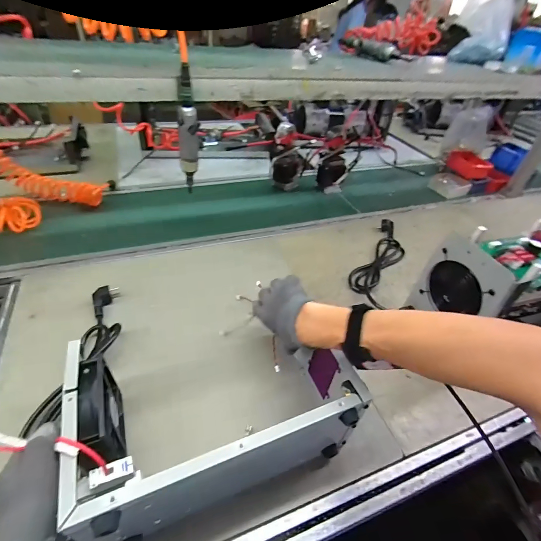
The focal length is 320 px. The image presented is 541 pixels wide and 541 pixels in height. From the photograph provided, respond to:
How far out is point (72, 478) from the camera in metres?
0.318

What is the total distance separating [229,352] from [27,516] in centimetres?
35.7

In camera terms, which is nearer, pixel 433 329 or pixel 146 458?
pixel 433 329

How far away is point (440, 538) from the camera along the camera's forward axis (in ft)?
3.050

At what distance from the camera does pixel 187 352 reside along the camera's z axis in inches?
23.70

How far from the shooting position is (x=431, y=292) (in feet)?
2.005

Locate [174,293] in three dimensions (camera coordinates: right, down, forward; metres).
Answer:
(-0.218, 0.051, 0.716)

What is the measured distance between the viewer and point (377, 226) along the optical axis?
3.149 feet

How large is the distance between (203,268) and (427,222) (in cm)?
75.7

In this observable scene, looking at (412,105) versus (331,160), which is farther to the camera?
(412,105)

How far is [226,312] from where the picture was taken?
2.201ft

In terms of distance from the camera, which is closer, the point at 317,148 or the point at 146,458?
the point at 146,458

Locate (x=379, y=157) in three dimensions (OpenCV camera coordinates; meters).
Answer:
(0.490, -0.507, 1.414)

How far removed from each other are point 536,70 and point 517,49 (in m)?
0.094

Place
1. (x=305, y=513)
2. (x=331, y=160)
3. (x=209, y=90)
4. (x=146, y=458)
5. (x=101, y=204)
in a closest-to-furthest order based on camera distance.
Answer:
(x=305, y=513)
(x=146, y=458)
(x=209, y=90)
(x=101, y=204)
(x=331, y=160)

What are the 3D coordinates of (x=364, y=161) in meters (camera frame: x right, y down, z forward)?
(0.434, -0.502, 1.454)

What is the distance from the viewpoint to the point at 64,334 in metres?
0.620

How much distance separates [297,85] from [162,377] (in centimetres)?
67.1

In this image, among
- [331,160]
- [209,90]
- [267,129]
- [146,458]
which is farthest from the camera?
[267,129]

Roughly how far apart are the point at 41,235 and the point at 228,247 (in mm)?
488

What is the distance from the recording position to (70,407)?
36.8cm

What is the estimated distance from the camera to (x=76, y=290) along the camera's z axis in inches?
27.42

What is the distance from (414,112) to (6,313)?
6.409 ft
